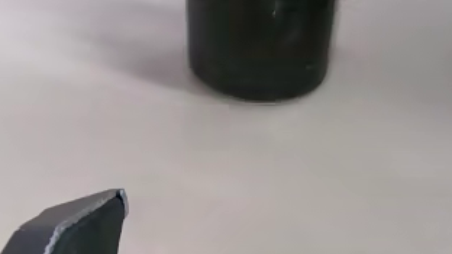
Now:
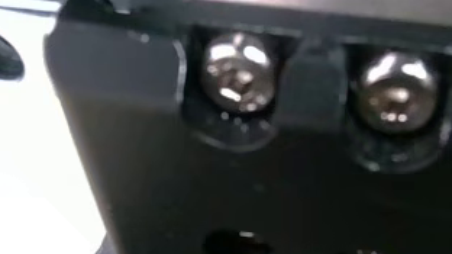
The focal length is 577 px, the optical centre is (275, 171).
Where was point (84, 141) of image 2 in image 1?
out of view
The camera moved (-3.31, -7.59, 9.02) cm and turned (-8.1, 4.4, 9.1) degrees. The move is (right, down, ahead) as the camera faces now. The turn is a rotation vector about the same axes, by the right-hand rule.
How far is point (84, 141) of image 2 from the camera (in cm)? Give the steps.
Match in image 1: out of view, so can't triangulate
Estimated depth ≈ 4.6 cm
